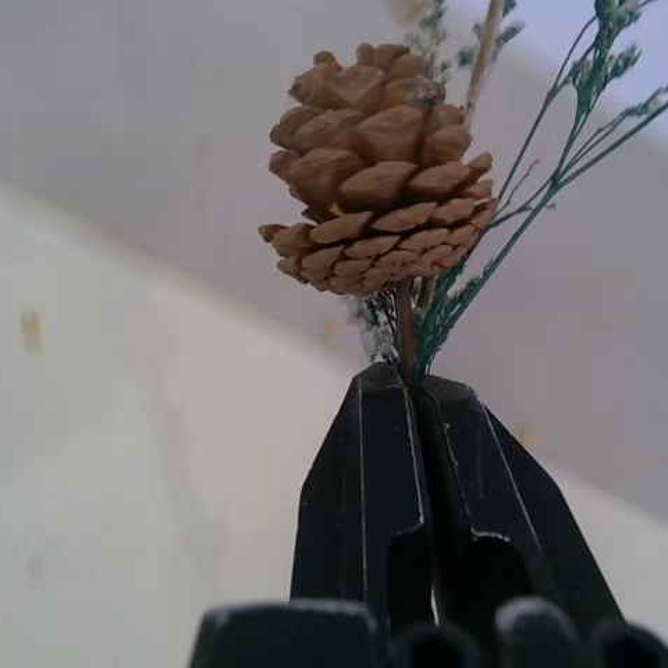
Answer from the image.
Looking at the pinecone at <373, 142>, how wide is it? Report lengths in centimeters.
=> 3.6 centimeters
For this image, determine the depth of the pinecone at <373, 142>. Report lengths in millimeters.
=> 84 millimeters
